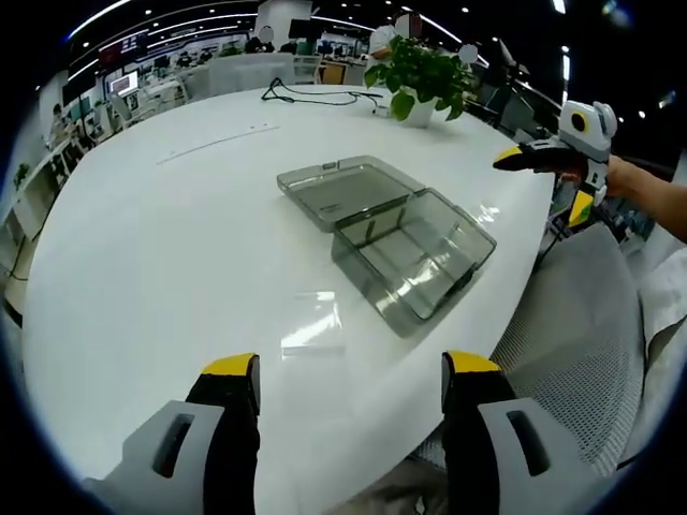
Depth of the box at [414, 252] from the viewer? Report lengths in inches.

10.2 inches

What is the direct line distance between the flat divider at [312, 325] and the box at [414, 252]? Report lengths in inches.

5.7 inches

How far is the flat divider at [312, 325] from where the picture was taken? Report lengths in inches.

7.3 inches

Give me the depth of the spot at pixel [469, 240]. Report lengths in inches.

9.9 inches

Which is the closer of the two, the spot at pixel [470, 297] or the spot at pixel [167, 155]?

The spot at pixel [470, 297]

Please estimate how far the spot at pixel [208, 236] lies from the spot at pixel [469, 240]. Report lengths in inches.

12.2 inches

